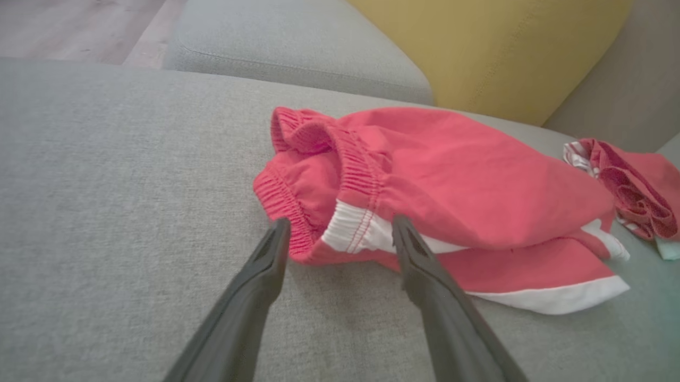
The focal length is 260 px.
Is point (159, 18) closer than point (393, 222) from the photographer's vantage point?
No

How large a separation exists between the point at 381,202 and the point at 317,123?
5.7cm

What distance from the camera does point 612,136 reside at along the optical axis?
579 millimetres

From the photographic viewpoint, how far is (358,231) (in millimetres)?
113

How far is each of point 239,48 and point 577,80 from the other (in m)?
0.754

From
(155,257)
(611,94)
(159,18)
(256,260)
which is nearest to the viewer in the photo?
(256,260)

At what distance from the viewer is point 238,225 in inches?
6.08

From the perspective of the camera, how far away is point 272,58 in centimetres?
45.1

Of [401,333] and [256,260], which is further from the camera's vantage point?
[401,333]

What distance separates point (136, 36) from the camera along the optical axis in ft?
3.616

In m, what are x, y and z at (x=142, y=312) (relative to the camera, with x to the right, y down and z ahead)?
(-0.089, 0.050, 0.114)

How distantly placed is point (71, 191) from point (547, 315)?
12.11 inches

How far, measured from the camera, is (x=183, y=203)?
15.5 cm

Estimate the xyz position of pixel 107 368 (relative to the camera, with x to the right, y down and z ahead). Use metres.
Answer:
(-0.093, 0.067, 0.098)

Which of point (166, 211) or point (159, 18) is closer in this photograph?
point (166, 211)

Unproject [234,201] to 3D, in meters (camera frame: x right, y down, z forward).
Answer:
(-0.067, -0.001, 0.165)

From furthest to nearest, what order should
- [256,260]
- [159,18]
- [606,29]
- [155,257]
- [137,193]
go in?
[159,18]
[606,29]
[137,193]
[155,257]
[256,260]

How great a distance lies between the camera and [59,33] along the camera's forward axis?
0.971 meters

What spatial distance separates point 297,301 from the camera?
0.441 ft

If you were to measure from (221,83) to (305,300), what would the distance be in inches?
10.04

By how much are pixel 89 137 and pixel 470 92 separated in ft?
2.152

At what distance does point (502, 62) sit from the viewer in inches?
20.56
